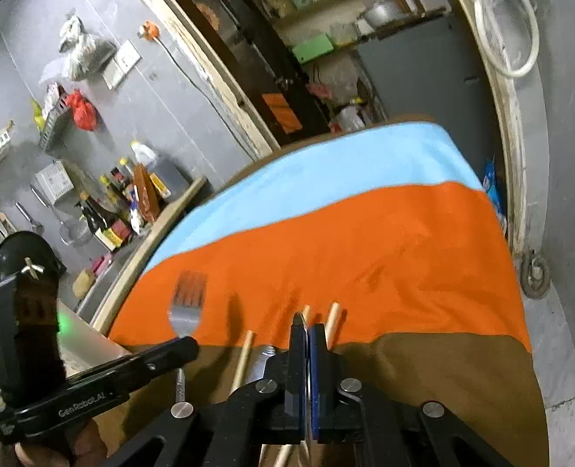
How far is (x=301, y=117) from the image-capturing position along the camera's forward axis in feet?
4.63

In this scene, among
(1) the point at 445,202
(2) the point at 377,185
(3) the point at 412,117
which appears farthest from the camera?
(3) the point at 412,117

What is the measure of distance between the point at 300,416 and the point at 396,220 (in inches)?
7.13

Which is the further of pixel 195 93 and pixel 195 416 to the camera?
pixel 195 93

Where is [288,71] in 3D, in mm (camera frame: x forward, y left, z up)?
(1320, 6, 919)

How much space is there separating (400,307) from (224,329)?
14.8cm

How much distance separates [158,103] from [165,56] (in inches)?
6.25

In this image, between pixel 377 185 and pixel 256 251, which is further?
pixel 256 251

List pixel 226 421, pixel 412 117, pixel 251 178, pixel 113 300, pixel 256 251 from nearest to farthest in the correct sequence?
pixel 226 421 < pixel 256 251 < pixel 412 117 < pixel 251 178 < pixel 113 300

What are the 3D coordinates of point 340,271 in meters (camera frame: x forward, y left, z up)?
(0.203, -0.041, -0.029)

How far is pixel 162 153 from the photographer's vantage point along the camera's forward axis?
2.703ft

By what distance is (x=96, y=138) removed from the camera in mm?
815

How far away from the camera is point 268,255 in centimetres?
26.5

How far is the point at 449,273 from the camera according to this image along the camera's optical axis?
153mm

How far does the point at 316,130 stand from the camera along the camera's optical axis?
4.768 feet

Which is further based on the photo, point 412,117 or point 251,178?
point 251,178

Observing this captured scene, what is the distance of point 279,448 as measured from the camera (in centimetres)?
11.6

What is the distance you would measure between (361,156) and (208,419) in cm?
31.4

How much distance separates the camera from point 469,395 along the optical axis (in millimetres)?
91

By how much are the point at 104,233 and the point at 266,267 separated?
86.2cm

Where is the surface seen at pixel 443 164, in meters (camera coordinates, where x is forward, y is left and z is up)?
(0.242, -0.161, 0.077)

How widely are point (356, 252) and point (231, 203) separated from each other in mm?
252

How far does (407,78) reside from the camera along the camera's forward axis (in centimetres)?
80.8
